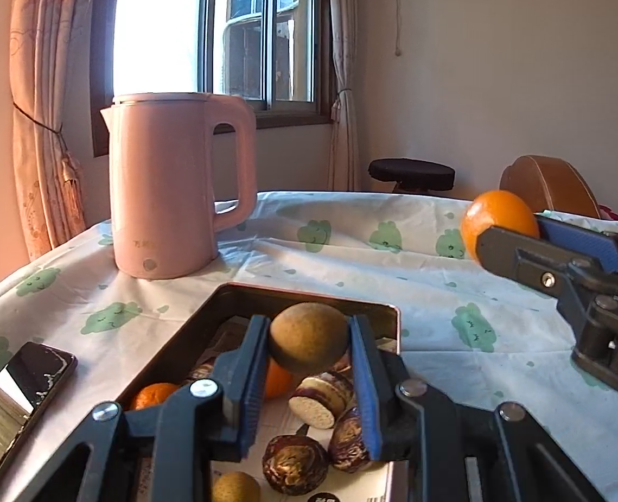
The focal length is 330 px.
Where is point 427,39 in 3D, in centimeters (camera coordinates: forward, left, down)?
(203.7, -90.9, -160.0)

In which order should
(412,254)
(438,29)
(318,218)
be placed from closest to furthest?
(412,254) → (318,218) → (438,29)

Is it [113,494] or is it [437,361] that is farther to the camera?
[437,361]

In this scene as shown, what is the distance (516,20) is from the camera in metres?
1.649

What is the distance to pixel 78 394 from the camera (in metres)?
0.191

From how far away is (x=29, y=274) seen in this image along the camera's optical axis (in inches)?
11.23

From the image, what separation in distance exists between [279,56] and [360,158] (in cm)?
107.3

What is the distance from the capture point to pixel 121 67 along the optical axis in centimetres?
93.2

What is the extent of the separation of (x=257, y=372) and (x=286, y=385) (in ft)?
0.427

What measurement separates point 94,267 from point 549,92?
2.746 meters

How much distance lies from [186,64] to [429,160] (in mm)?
1894

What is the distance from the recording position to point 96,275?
0.346 metres

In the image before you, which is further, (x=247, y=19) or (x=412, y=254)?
(x=247, y=19)

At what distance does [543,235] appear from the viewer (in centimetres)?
12.6

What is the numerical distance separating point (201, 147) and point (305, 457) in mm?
326

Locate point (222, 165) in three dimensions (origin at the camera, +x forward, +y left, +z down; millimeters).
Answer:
(1440, 396, -389)

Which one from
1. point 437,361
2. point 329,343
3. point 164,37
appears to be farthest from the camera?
point 164,37

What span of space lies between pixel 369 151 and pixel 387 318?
2.523 metres

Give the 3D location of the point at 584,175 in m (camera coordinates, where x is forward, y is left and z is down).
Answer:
(1.833, -2.108, -0.561)

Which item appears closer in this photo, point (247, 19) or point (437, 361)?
point (437, 361)

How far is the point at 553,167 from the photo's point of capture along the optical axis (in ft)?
3.916

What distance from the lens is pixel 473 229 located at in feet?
0.424

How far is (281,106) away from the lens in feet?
6.137
